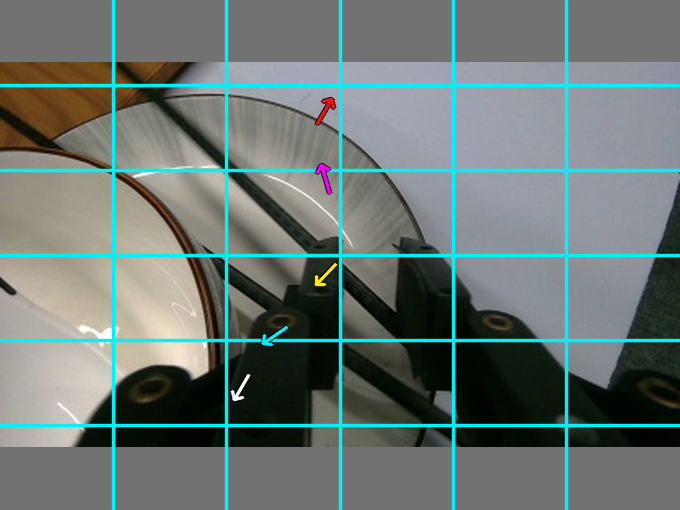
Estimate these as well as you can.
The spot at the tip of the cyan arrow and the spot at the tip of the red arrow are 150 millimeters apart.
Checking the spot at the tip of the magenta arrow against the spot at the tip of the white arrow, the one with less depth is the spot at the tip of the white arrow.
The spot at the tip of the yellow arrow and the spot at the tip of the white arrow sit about 34 millimeters from each other.
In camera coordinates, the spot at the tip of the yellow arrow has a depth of 81 millimeters.
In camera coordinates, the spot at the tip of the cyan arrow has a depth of 65 millimeters.
